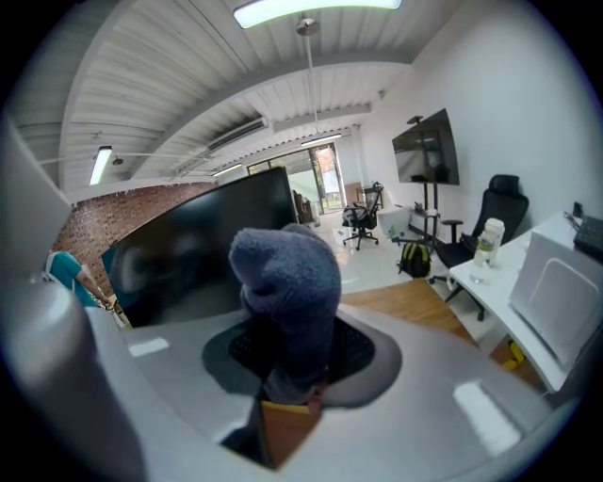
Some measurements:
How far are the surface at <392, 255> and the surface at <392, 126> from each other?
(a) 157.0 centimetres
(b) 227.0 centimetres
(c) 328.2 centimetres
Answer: b
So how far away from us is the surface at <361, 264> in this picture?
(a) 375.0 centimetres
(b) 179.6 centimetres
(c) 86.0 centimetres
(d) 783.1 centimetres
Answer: b
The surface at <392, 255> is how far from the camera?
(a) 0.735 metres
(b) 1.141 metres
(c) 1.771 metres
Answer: c
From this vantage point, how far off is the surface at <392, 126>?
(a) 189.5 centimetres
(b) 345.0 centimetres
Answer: a
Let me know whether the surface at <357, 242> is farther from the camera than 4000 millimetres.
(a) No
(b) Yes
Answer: a
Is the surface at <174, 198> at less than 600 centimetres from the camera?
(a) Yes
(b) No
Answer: a
